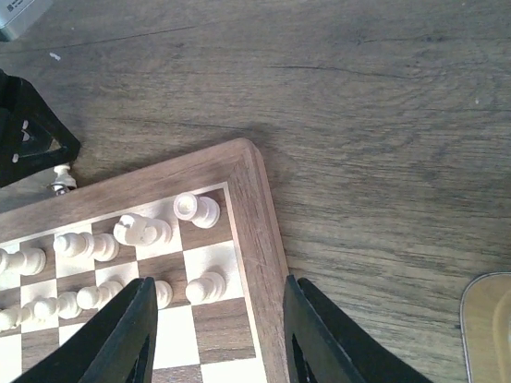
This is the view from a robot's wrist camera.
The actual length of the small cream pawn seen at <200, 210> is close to 2.6 cm.
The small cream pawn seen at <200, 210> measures 1.4 cm across.
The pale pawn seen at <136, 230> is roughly 1.5 cm across.
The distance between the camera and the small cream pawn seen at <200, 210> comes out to 19.1 cm.
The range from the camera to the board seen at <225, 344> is 18.6 cm.
